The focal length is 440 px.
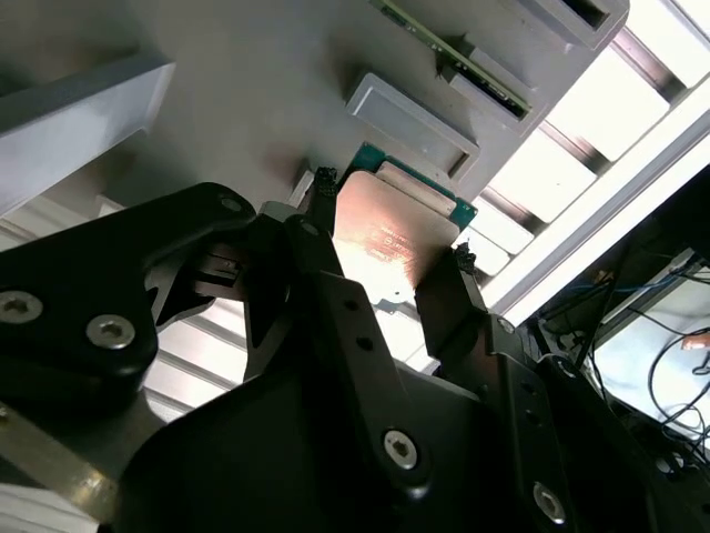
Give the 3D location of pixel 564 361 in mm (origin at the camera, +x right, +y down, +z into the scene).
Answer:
(53, 25, 111)

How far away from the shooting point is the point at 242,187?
0.682 ft

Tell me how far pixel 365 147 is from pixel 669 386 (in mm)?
1565

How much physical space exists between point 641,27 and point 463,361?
0.158 metres

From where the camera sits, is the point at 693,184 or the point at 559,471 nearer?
the point at 559,471

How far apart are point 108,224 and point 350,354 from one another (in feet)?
0.170

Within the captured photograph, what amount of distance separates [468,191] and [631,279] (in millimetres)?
1136

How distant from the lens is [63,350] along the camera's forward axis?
0.059m

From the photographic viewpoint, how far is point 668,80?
185 mm

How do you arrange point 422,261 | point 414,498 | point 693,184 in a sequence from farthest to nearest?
point 693,184, point 422,261, point 414,498

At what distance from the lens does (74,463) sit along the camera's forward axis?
2.22 inches

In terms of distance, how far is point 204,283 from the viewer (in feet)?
0.336

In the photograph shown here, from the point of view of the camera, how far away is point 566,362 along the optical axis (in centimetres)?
11.1

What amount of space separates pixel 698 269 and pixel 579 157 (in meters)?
1.103

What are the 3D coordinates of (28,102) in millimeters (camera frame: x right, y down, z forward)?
(-83, -42, 112)

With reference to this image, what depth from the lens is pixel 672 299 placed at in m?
1.118

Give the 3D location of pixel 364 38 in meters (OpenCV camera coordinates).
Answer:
(0.004, -0.088, 0.171)

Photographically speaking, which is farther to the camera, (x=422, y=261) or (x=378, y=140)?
(x=378, y=140)

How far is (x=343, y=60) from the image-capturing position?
0.578 ft

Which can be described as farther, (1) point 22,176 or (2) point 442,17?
(2) point 442,17

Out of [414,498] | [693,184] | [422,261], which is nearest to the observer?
[414,498]

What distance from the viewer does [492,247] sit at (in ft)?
0.758

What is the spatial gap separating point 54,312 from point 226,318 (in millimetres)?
204
